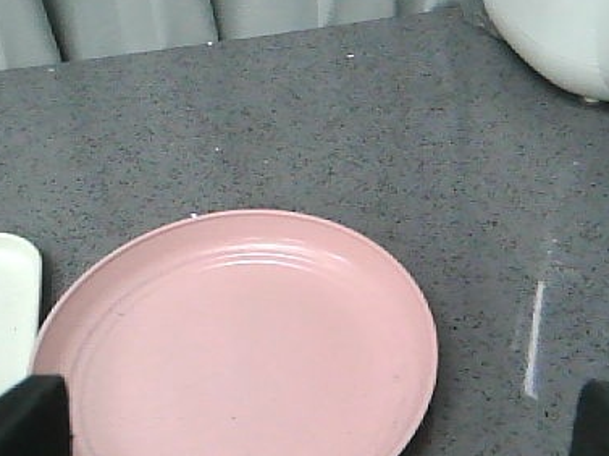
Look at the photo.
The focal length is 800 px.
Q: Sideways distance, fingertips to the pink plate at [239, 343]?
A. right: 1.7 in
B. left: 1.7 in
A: B
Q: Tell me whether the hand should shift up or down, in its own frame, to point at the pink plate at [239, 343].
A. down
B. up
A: A
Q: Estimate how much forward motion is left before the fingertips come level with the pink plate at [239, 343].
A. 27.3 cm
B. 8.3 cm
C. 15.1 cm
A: A
